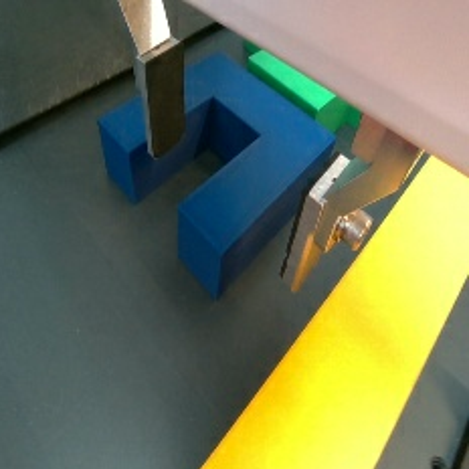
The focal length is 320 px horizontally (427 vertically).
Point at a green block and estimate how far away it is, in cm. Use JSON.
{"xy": [312, 98], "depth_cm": 20.5}
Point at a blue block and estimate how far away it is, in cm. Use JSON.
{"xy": [271, 152], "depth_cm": 17.7}
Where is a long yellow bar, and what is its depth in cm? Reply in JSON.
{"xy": [312, 439], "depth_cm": 10.0}
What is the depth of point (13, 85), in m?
0.21
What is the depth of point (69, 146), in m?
0.21
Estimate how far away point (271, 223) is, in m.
0.17
